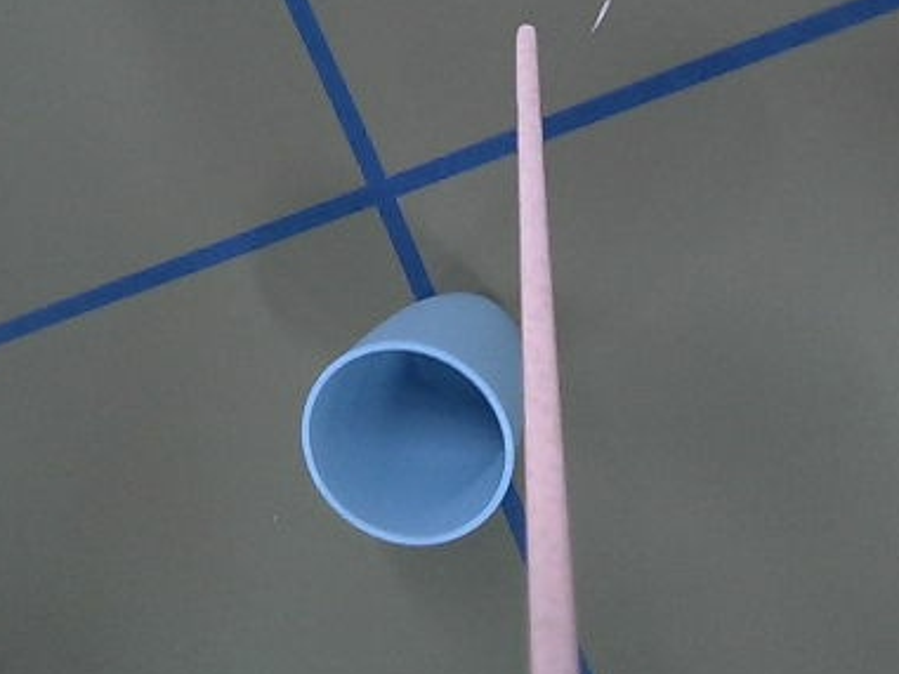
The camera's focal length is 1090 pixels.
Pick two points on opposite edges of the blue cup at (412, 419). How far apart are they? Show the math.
True span ~ 9.0 cm
Edges: (412, 305), (412, 545)
Apparent span = 545 - 305 = 240 px
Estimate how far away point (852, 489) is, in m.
0.468
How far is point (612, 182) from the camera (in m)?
0.464
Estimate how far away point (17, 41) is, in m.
0.513
